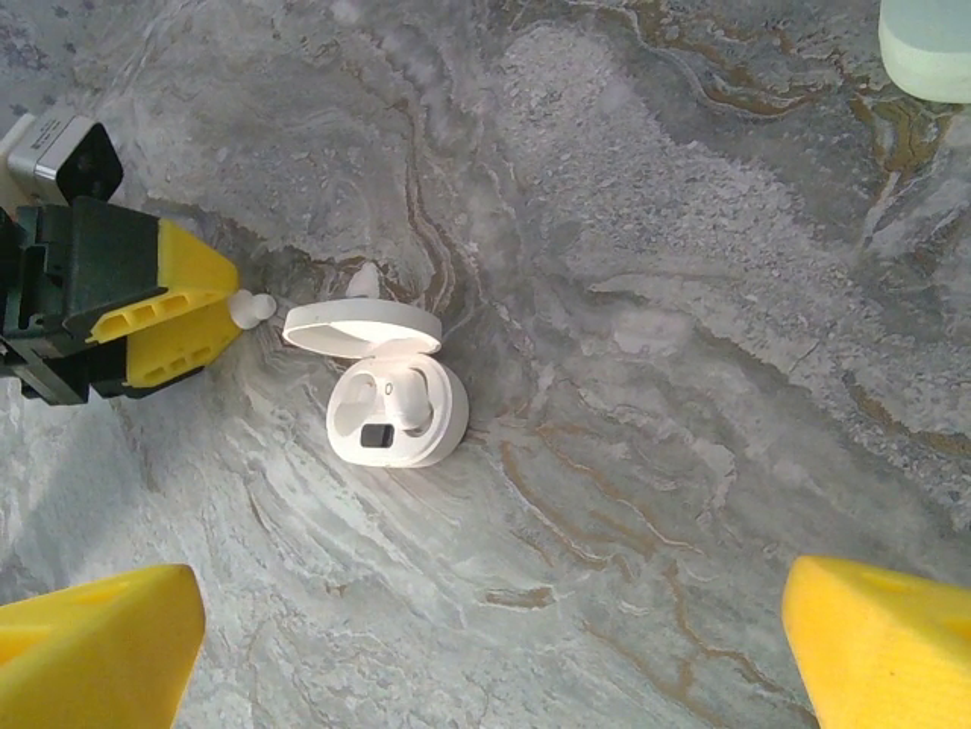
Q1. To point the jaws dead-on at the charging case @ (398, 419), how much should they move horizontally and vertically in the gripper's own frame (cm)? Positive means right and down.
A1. [-3.1, 3.1]

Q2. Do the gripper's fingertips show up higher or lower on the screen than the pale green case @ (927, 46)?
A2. Lower

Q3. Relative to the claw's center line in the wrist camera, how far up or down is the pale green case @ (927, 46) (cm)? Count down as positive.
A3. -8.1

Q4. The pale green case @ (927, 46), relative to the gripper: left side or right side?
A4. right

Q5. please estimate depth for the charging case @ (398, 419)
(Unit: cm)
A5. 20.2

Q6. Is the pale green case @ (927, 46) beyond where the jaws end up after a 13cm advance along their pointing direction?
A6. No

